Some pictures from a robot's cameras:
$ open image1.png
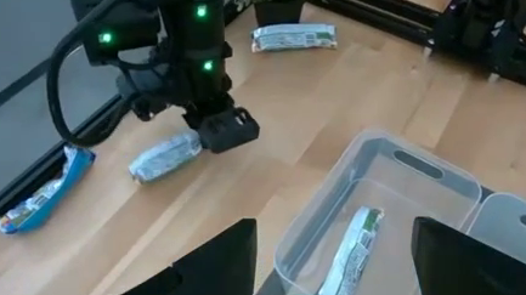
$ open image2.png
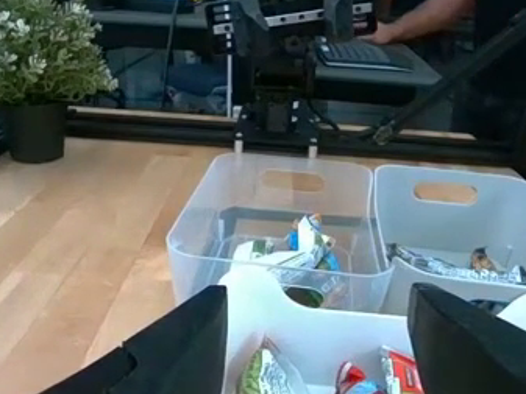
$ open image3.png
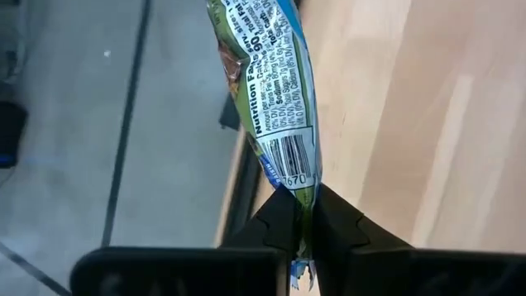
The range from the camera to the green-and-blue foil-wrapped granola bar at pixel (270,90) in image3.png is 0.090 metres.
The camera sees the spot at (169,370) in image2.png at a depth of 0.067 metres.
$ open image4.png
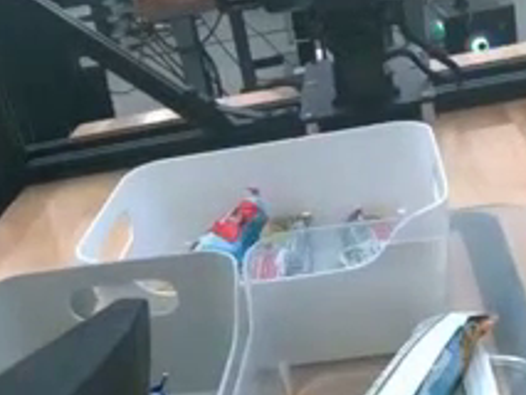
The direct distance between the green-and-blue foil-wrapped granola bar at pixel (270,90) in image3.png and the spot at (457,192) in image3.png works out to 0.195 metres.
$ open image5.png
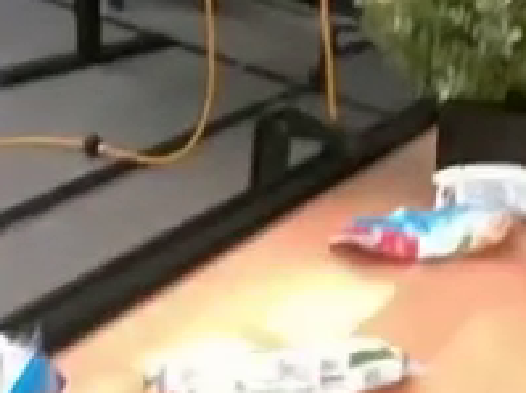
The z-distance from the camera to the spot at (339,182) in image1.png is 0.480 metres.
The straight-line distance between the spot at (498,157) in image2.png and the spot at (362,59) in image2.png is 0.441 metres.
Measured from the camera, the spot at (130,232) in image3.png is 1.476 metres away.
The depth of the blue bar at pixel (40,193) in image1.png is 0.467 metres.
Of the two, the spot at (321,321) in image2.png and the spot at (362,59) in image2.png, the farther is the spot at (362,59) in image2.png.
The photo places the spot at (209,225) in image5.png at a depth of 0.534 metres.
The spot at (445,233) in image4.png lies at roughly 0.385 metres from the camera.
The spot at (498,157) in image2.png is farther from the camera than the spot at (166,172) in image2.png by 0.114 metres.
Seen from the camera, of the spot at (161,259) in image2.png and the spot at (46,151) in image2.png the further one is the spot at (46,151) in image2.png.
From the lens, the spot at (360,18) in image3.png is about 0.239 metres away.
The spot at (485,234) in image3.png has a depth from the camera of 0.197 metres.
